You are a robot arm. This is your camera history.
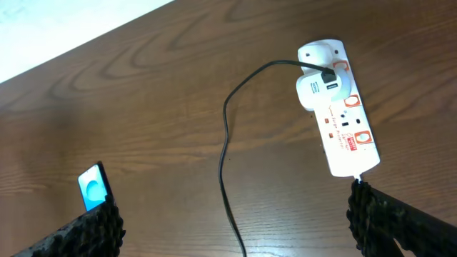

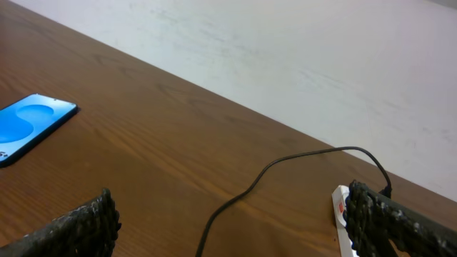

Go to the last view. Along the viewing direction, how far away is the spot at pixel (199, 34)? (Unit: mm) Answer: 599
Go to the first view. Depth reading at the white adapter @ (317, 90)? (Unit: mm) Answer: 318
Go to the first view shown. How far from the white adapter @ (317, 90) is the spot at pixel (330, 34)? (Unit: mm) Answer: 123
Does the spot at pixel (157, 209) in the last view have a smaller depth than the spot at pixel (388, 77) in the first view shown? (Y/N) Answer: Y
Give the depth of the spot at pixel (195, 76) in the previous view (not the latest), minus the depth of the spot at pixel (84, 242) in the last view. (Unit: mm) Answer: 382
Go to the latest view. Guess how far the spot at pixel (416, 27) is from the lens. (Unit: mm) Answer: 459
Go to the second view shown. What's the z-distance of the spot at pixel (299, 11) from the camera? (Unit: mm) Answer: 510
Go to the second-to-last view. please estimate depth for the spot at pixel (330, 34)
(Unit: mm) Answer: 373
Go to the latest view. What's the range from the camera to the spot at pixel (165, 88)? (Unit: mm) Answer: 571
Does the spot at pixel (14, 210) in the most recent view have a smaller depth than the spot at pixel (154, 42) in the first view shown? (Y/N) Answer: Y
